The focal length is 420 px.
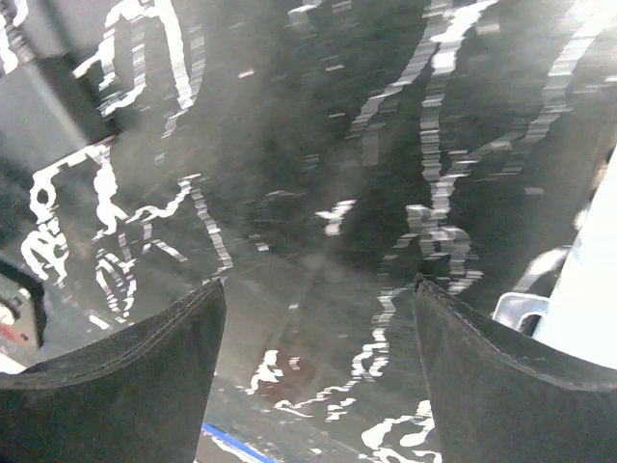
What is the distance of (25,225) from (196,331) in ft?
0.503

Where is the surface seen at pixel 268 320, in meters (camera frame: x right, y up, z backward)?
(-0.018, -0.040, -0.189)

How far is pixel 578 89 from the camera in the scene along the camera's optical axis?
0.100 metres

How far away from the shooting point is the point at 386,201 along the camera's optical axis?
0.135 m

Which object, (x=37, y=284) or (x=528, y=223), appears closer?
(x=528, y=223)

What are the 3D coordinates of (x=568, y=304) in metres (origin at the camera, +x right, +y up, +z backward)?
(0.084, -0.024, -0.132)

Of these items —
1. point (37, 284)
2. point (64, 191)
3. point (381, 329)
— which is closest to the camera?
point (381, 329)

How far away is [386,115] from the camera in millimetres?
120

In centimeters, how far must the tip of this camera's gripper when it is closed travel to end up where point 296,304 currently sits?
3.1

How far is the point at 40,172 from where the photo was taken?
0.189m

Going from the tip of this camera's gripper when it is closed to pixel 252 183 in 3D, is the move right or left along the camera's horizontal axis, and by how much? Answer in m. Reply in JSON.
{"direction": "left", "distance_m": 0.024}

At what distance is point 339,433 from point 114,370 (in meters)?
0.176

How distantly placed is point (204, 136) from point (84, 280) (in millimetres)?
128

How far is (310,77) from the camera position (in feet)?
0.400

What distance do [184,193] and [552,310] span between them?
139 millimetres

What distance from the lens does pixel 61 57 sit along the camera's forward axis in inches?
5.87

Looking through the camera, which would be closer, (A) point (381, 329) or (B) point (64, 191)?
(A) point (381, 329)

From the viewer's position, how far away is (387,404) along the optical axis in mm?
192

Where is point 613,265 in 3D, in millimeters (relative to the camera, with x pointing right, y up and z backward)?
(91, -10, -120)

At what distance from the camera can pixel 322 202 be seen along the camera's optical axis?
0.144 meters

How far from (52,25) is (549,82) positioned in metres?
0.156

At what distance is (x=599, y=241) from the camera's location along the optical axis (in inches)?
4.62

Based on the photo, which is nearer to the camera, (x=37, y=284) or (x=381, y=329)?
(x=381, y=329)

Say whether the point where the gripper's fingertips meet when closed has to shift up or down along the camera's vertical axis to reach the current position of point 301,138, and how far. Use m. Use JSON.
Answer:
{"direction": "up", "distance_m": 0.050}

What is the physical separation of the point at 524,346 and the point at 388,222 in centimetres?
6.3

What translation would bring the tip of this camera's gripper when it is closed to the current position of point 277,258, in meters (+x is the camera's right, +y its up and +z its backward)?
(-0.016, 0.010, -0.017)

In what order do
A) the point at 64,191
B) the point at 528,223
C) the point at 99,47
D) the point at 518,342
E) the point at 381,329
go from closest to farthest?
the point at 518,342, the point at 528,223, the point at 99,47, the point at 381,329, the point at 64,191
